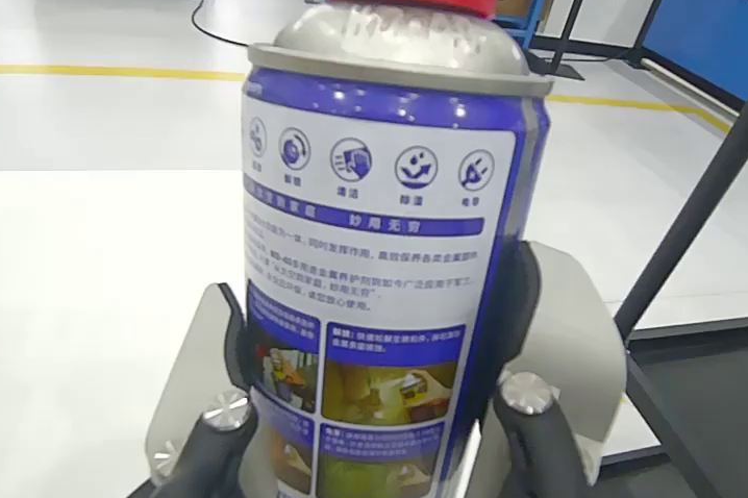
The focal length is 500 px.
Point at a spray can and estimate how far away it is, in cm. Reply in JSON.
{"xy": [391, 117], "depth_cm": 7.5}
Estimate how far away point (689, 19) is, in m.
2.751
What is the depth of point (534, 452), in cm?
7.4
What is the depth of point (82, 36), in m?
2.146
